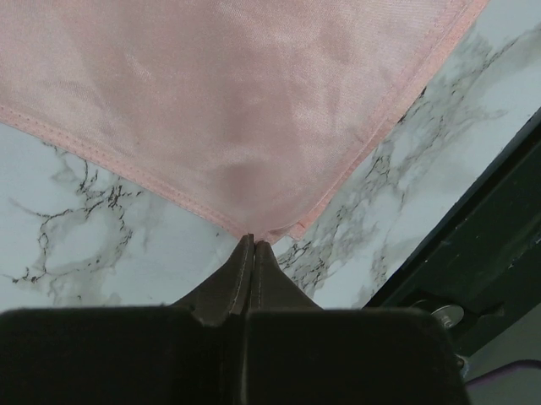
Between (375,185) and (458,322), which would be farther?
(458,322)

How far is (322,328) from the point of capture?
3.2 centimetres

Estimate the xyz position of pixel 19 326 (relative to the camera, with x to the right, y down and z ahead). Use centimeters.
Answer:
(-2.5, 1.2, 3.2)

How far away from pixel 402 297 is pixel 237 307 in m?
0.203

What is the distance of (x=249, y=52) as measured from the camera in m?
0.140

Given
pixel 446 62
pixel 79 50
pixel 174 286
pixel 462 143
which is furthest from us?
pixel 174 286

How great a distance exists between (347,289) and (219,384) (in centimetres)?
18.2

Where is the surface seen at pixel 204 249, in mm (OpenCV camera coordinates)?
(-40, 25, 195)

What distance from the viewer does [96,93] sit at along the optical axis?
0.141m

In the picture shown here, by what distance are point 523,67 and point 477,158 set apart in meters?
0.049

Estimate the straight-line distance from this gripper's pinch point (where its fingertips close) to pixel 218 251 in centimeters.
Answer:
5.6

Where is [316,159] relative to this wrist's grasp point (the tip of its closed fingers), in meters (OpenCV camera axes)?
(0.029, -0.043, 0.020)

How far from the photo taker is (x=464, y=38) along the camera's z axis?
0.148 m

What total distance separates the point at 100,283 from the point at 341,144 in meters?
0.163

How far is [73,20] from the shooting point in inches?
4.94

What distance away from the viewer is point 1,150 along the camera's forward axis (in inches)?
5.84

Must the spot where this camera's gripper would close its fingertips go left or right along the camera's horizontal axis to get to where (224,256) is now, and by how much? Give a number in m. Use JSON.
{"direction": "left", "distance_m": 0.023}

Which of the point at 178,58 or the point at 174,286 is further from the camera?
the point at 174,286

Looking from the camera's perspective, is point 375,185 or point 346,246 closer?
point 375,185

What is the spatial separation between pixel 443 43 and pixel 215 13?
10.2 cm

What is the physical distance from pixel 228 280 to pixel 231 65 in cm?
9.4

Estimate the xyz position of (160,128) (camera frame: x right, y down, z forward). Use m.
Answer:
(-0.052, -0.036, 0.152)

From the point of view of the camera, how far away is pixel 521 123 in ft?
0.579

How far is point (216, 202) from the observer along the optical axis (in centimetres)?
17.7

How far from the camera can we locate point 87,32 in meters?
0.128

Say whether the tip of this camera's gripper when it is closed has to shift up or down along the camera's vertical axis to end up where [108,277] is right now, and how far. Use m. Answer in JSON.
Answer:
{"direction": "down", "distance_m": 0.024}

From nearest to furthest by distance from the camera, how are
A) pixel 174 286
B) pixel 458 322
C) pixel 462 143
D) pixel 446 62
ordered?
1. pixel 446 62
2. pixel 462 143
3. pixel 174 286
4. pixel 458 322
